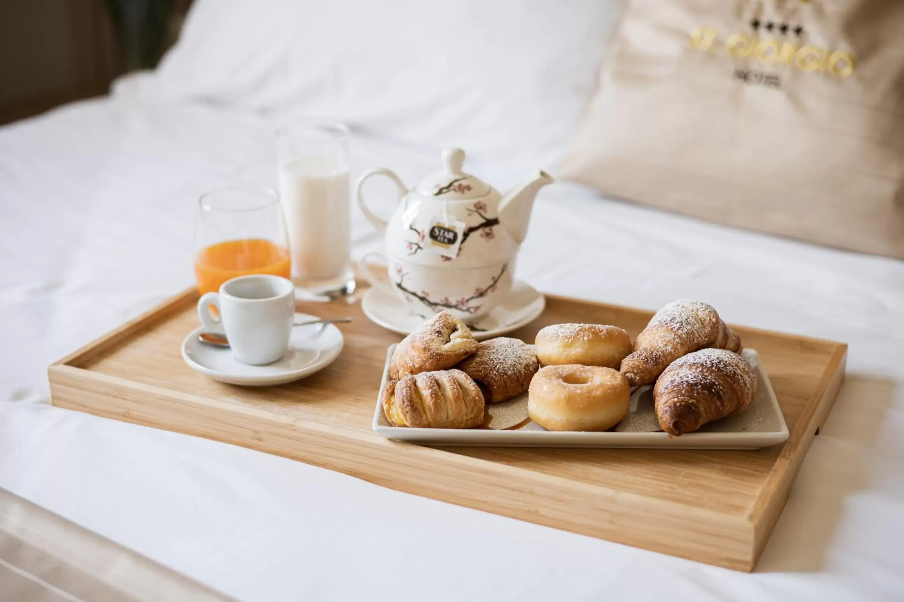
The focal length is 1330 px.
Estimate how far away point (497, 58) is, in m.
1.447
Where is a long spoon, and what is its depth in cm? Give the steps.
Position in the image: (225, 341)
Edges: (198, 341), (350, 318)
Span in the image = sqrt((350 - 198)**2 + (341 - 318)**2) = 154 px
True span ~ 11.7 cm
Distance from the camera = focal length * true span / span in the image = 1330 * 11.7 / 154 = 101.0 cm
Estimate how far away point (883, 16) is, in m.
1.219
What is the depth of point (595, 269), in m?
1.217
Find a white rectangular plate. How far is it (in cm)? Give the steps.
Position in the image: (641, 407)
Edges: (373, 428), (786, 425)
Span in the image = sqrt((786 - 373)**2 + (428 - 425)**2) = 413 px
True span ~ 27.0 cm
Distance from the camera = focal length * true span / span in the image = 1330 * 27.0 / 413 = 86.9 cm
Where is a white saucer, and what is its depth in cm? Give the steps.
Position in the image: (484, 327)
Edges: (364, 312), (541, 312)
Span in the image = 541 - 364 = 177 px
True span ~ 14.4 cm
Distance from the camera = focal length * true span / span in the image = 1330 * 14.4 / 177 = 108.2 cm
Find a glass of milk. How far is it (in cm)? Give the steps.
Position in the image: (316, 204)
Edges: (309, 120), (327, 296)
Span in the image = sqrt((327 - 309)**2 + (296 - 120)**2) = 177 px
True span ~ 15.2 cm
Distance from the camera = focal length * true span / span in the image = 1330 * 15.2 / 177 = 114.2 cm
